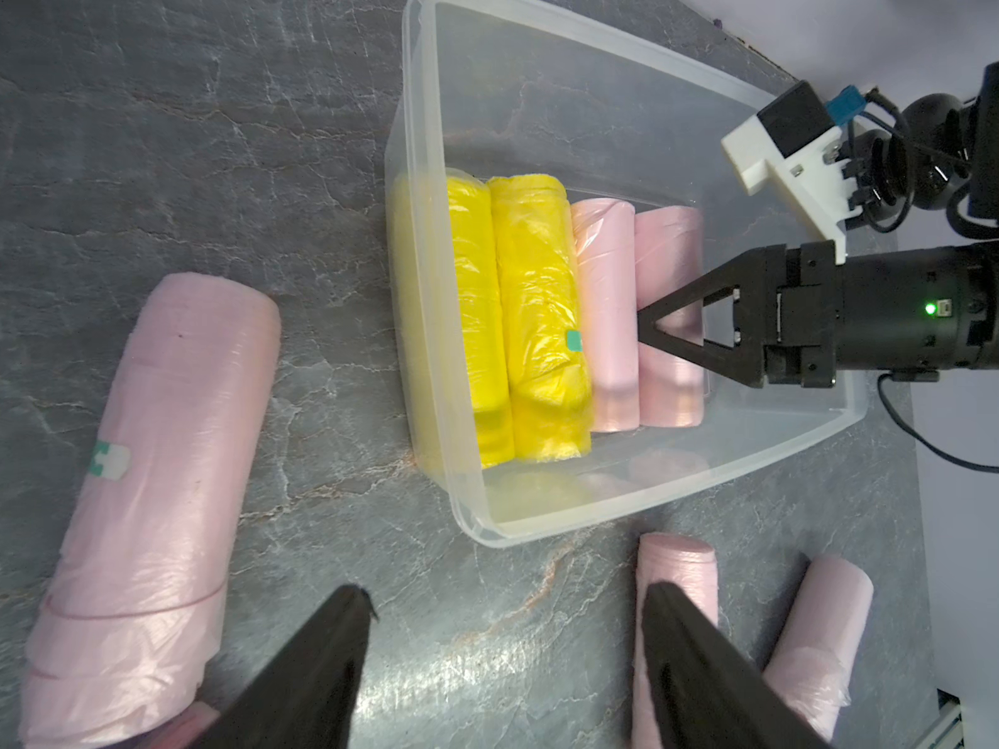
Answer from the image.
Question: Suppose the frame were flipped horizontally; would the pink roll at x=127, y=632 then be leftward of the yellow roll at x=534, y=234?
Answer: no

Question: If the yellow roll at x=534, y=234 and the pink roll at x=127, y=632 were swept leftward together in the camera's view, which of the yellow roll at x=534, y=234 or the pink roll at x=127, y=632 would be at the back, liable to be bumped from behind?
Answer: the yellow roll

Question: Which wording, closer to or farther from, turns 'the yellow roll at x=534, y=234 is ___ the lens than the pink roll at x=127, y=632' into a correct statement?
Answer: farther from

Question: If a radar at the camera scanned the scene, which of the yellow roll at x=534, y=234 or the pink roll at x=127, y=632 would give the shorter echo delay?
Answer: the pink roll

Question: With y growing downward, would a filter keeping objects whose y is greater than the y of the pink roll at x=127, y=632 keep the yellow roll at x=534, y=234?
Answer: no

